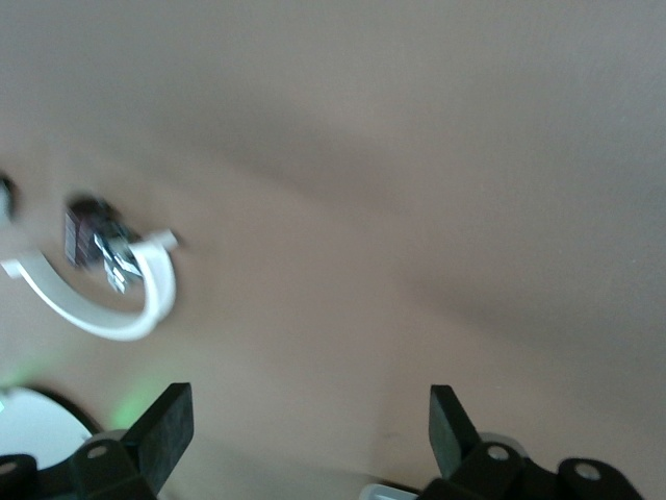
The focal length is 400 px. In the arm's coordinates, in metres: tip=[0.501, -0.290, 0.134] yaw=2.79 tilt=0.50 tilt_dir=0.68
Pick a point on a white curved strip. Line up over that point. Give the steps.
White curved strip: pixel (114, 325)
Going straight down, the gripper lands at: (374, 247)
Gap right in the picture ≈ -0.253 m
Gap up in the picture ≈ -0.114 m
Picture right, in the arm's axes = (cos(yaw), sin(yaw)) = (cos(2.79), sin(2.79)) = (-0.939, 0.344)
Picture up, in the arm's axes = (-sin(yaw), cos(yaw)) = (-0.344, -0.939)
Move = gap right × picture right + gap up × picture up = -0.253 × (-0.939, 0.344) + (-0.114) × (-0.344, -0.939) = (0.277, 0.020) m
New position = tip + move = (0.501, -0.290) + (0.277, 0.020) = (0.778, -0.270) m
Distance to move = √(0.277² + 0.020²) = 0.278 m
Lined up already (within 0.02 m)? 0.278 ≥ 0.02, so no
